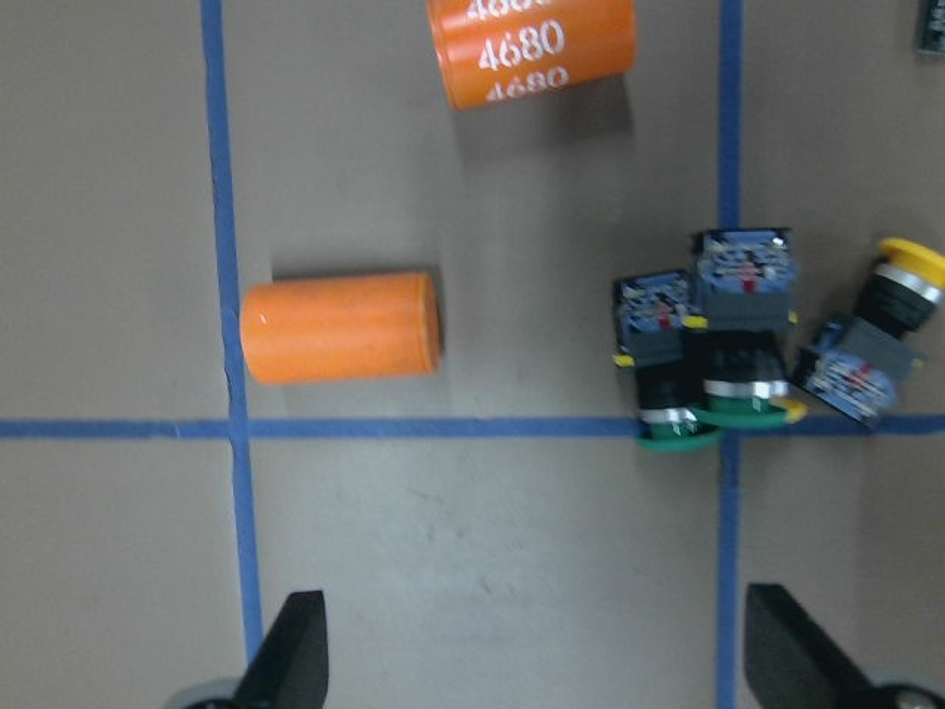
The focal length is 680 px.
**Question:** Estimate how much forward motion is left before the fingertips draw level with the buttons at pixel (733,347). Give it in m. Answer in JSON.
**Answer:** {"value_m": 0.119}

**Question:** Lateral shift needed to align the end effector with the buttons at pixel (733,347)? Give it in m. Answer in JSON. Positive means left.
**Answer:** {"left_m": -0.089}

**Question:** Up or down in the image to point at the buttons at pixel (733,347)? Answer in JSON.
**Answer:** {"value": "up"}

